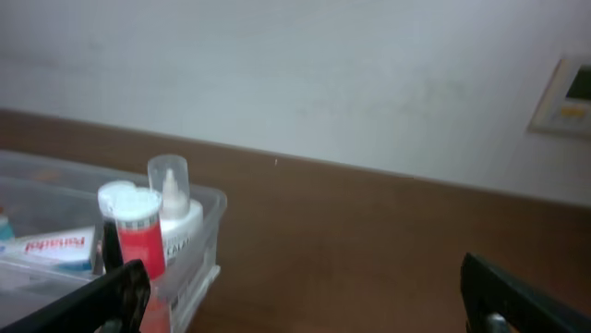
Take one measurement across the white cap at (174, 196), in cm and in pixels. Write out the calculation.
Actual span ≈ 3.7 cm
Edges: (174, 174), (174, 218)
Apparent span = 218 − 174 = 44 px
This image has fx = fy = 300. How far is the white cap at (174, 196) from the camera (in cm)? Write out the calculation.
Depth = focal length × actual span ÷ apparent span = 300 × 3.7 ÷ 44 = 25.2 cm
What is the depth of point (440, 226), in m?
0.465
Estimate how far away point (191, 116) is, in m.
0.644
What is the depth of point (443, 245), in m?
0.420
